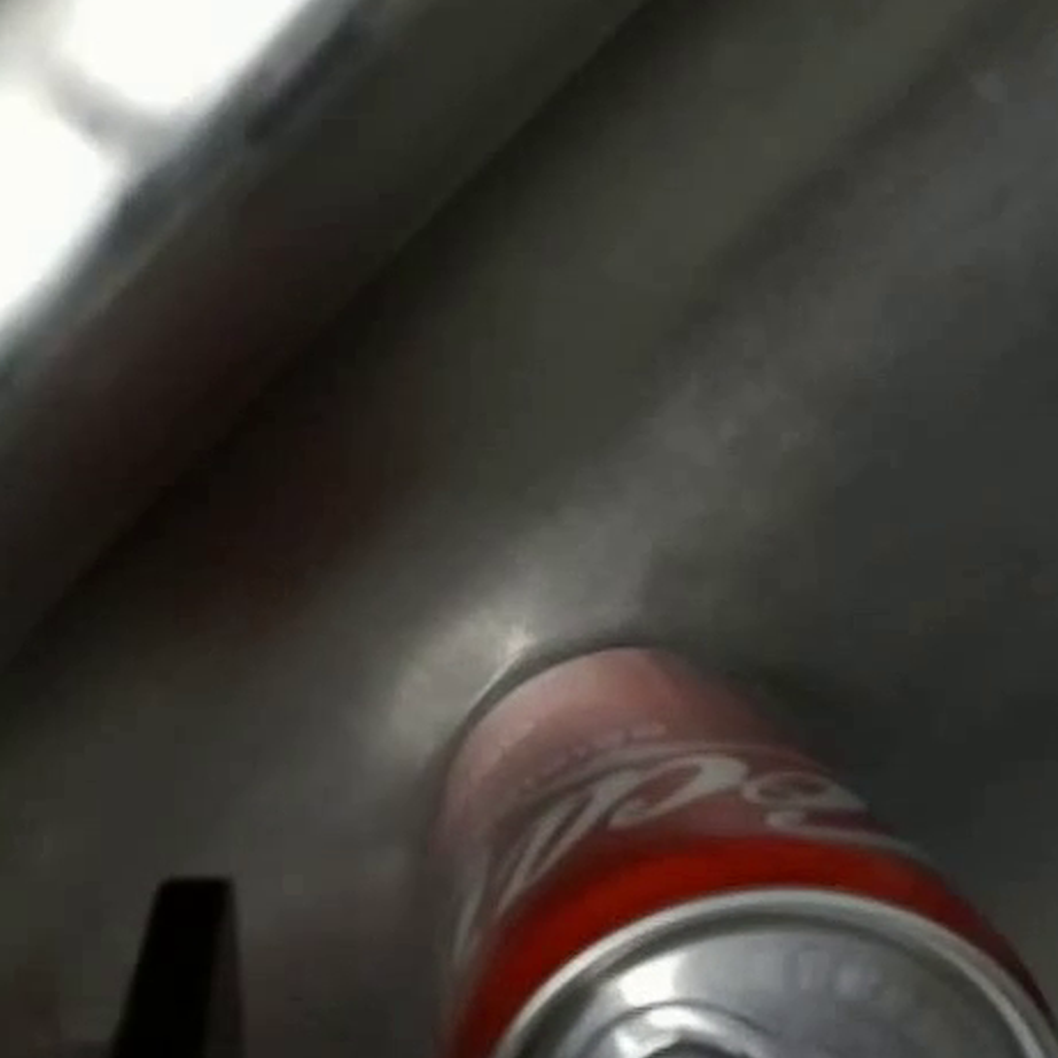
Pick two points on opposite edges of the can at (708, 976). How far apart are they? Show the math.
Real size ~ 5.0 cm
Edges: (448, 995), (1016, 955)
Size in the image = sqrt((1016 - 448)**2 + (995 - 955)**2) = 569 px
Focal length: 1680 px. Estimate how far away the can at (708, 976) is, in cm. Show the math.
Distance from the camera = focal length * real size / size in the image = 1680 * 5.0 / 569 = 14.8 cm
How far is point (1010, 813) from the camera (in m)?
0.25
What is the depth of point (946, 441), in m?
0.23
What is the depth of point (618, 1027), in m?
0.14
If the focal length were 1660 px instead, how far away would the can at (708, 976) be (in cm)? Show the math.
Distance from the camera = focal length * real size / size in the image = 1660 * 5.0 / 569 = 14.6 cm
